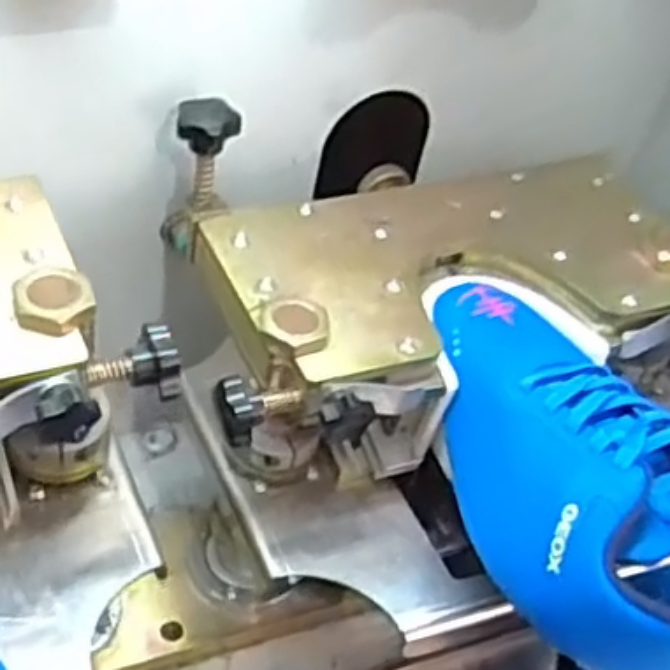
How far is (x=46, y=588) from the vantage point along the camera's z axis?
479 millimetres

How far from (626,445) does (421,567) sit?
0.434ft

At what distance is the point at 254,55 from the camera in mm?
620

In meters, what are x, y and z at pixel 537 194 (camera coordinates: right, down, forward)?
(0.125, -0.088, 0.691)

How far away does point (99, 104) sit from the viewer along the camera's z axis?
1.928 feet

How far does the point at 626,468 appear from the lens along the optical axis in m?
0.505

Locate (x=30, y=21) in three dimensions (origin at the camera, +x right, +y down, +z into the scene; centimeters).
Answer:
(-15.6, -16.1, 52.8)

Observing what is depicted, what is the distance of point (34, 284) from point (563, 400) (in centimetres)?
27.1

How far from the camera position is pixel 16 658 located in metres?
0.451

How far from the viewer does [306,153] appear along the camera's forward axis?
0.687m

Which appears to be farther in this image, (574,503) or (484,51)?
(484,51)

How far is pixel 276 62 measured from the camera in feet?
2.083

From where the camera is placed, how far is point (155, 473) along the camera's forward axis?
2.534 ft

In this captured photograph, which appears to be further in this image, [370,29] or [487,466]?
[370,29]

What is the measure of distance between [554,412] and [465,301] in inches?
3.95

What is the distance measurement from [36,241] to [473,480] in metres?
0.251

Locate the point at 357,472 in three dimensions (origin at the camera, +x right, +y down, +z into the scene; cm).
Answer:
(1.3, 8.0, 61.3)

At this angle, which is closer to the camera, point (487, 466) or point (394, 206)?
point (487, 466)

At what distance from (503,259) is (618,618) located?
240mm

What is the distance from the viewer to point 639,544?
49.9 centimetres

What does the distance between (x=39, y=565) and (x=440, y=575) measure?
0.221 meters
